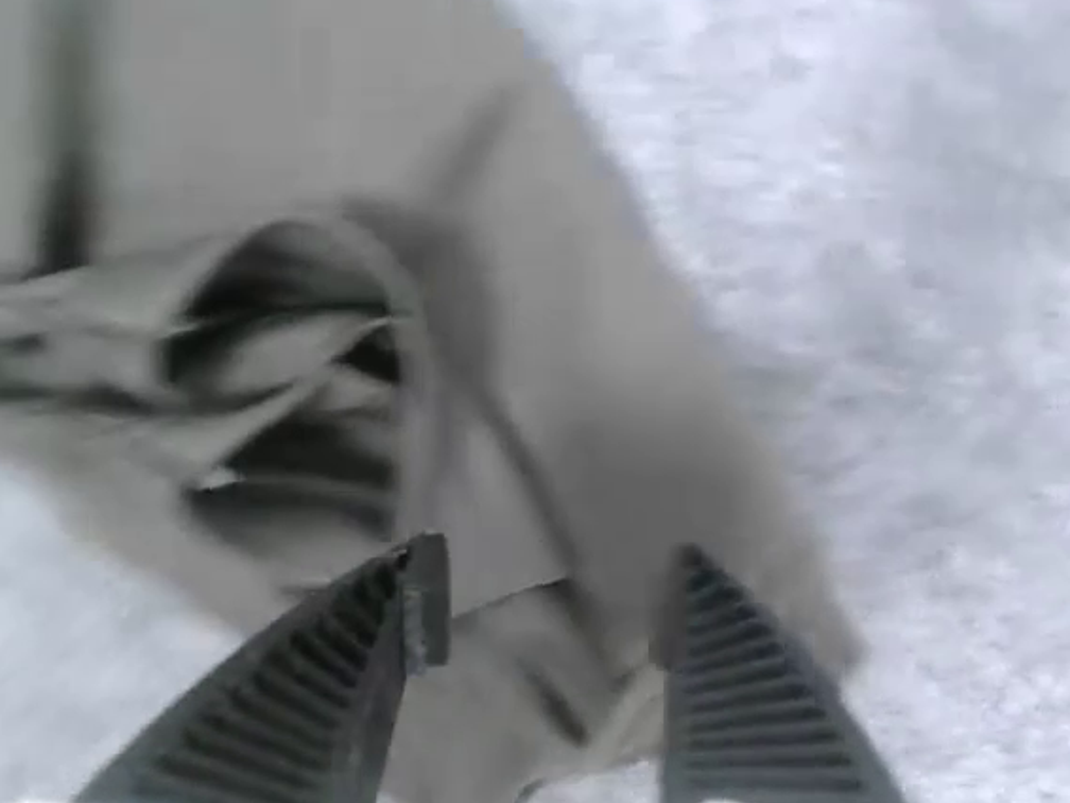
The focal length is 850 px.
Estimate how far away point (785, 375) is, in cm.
18.3
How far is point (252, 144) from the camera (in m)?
0.157
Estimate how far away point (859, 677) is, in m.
0.212
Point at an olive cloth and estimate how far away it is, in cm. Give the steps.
Location: (248, 142)
Edges: (57, 485), (623, 188)
Span in pixels = sqrt((623 - 57)^2 + (485 - 188)^2) = 639 px
Physical span: about 12.8 cm
Distance from the camera = focal length * physical span / span in pixels = 850 * 12.8 / 639 = 17.0 cm
